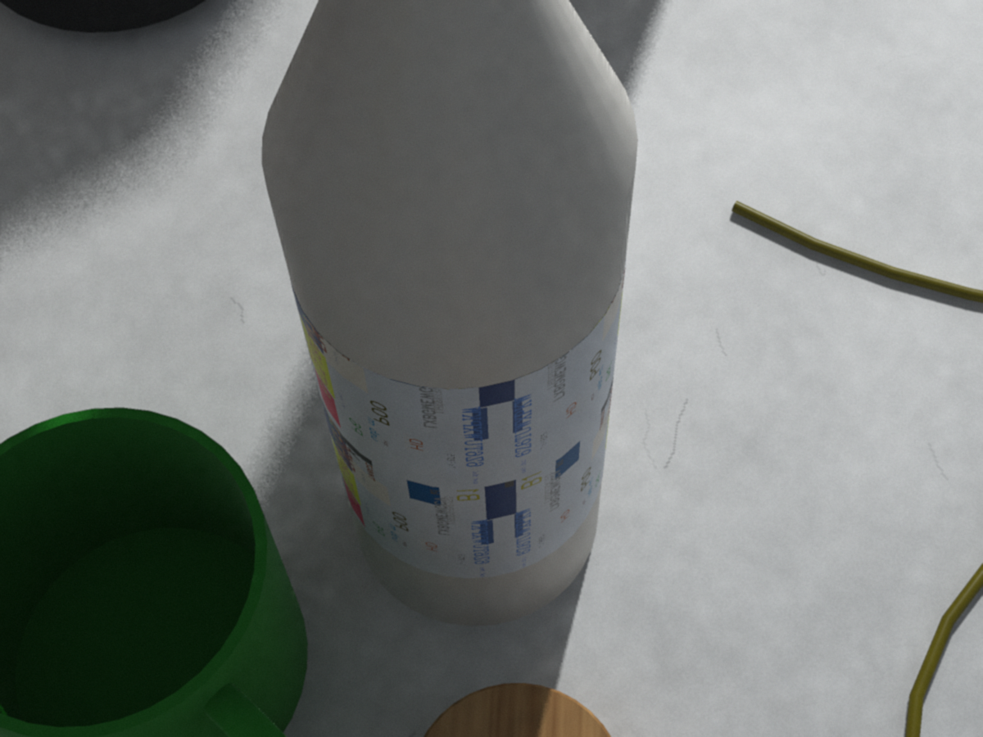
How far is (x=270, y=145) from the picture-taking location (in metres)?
0.29

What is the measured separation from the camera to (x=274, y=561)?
1.242 feet

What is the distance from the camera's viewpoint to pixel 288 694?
1.361 feet

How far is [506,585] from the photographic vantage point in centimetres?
41.2

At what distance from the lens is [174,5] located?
0.55 m

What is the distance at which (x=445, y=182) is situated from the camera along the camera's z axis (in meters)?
0.26

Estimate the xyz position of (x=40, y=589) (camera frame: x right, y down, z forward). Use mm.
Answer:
(-135, 66, 439)

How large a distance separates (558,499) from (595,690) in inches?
3.16

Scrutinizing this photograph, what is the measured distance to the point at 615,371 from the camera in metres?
0.48

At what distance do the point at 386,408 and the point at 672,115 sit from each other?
9.78 inches

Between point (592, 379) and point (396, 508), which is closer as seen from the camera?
point (592, 379)

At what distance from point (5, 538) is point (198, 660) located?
67 millimetres

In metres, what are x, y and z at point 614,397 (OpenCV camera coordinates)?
(0.040, 0.009, 0.476)

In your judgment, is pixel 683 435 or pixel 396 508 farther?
pixel 683 435

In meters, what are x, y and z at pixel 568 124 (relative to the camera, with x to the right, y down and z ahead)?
(0.014, -0.045, 0.266)

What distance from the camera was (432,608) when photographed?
0.43m

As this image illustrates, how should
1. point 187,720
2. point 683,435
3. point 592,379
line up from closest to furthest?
point 592,379, point 187,720, point 683,435

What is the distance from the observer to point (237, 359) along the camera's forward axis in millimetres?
486

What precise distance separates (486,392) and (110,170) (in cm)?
26.5

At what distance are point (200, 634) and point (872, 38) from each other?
0.33m

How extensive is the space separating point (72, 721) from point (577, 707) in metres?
0.15

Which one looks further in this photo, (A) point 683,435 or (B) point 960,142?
(B) point 960,142

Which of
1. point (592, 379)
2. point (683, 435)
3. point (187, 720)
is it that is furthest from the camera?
point (683, 435)
